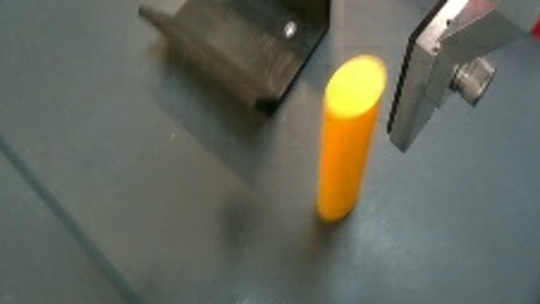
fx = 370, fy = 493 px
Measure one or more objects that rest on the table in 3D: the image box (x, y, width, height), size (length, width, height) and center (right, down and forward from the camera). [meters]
yellow cylinder: [318, 55, 69, 168], [0.034, 0.026, 0.101], [0.046, -0.006, 0.226] m

